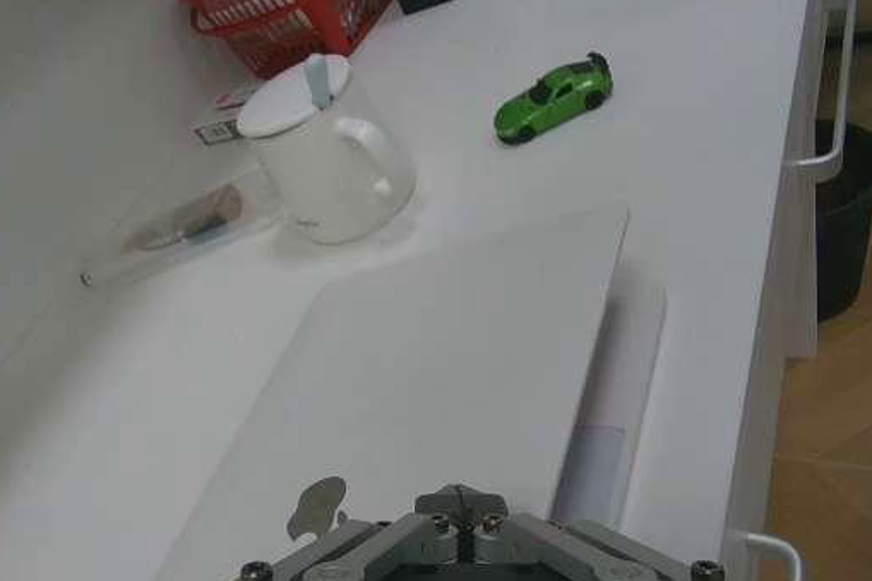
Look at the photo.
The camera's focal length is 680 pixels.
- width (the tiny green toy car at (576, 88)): 3.5 centimeters
